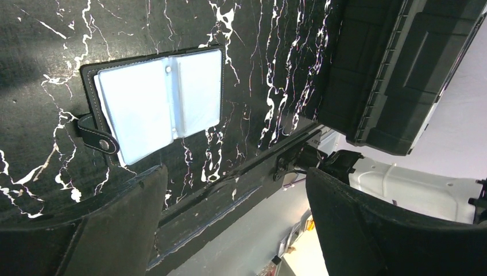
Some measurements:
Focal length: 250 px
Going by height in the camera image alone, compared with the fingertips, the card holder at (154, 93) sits higher.
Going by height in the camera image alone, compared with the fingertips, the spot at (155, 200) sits lower.
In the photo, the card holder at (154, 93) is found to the left of the gripper.
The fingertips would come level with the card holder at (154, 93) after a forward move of 11 cm.
